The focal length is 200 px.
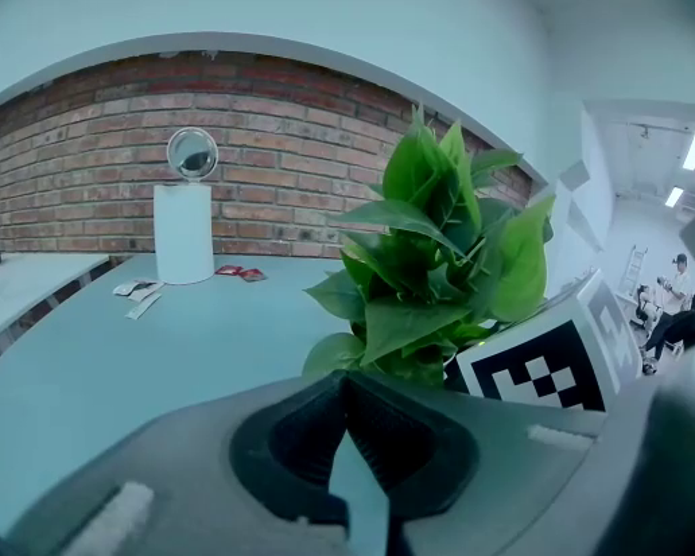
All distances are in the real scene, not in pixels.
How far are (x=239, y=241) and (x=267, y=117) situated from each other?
0.405m

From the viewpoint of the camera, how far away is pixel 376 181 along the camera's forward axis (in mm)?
701

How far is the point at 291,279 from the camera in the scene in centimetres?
49.7

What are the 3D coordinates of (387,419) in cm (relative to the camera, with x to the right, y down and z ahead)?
(1.7, 6.0, 7.6)

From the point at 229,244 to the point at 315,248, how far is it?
0.292 meters

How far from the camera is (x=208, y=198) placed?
14.76 inches

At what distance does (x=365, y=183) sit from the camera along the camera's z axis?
69.1cm

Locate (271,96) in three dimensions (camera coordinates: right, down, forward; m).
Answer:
(-0.231, -0.562, 0.475)

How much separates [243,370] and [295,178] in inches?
22.93

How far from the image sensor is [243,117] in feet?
1.554

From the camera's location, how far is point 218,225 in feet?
1.849

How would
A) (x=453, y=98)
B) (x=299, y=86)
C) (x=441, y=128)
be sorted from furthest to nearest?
(x=441, y=128), (x=453, y=98), (x=299, y=86)

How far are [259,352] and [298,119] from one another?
0.667 metres

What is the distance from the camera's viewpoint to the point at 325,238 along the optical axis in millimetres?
711

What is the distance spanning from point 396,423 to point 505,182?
4.642ft

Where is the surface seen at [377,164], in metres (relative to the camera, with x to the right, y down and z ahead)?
(0.112, -0.413, 0.681)

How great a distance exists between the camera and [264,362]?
9.24 inches

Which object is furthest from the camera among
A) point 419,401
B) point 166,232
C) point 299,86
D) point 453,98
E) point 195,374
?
point 453,98

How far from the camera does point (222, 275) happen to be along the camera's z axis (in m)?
0.447

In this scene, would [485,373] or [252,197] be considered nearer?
[485,373]

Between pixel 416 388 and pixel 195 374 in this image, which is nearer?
pixel 416 388

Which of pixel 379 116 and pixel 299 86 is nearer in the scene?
pixel 299 86

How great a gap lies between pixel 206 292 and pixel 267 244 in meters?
0.317
